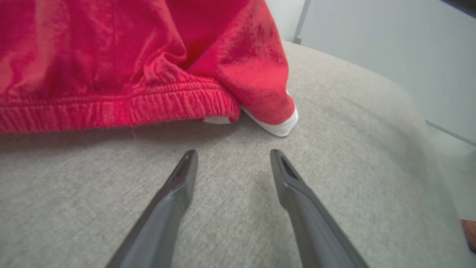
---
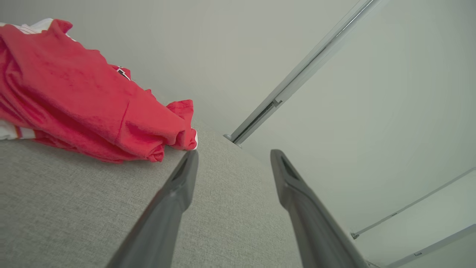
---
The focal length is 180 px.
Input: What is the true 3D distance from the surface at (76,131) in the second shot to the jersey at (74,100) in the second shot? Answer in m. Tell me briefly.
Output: Close to 0.03 m.
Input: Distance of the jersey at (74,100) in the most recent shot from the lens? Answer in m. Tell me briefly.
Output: 0.16 m.
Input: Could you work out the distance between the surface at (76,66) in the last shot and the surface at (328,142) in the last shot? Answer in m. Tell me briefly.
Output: Around 0.88 m.
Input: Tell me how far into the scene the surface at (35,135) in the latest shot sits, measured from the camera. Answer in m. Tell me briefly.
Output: It's 0.16 m away.
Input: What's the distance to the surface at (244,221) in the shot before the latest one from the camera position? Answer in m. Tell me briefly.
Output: That's 0.09 m.
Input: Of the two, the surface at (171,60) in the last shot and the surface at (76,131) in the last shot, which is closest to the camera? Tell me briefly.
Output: The surface at (76,131) in the last shot is nearer.
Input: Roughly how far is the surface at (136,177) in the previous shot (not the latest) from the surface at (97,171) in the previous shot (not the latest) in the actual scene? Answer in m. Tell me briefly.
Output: Best guess: 0.02 m.
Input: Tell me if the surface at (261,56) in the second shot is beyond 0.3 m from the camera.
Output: Yep.
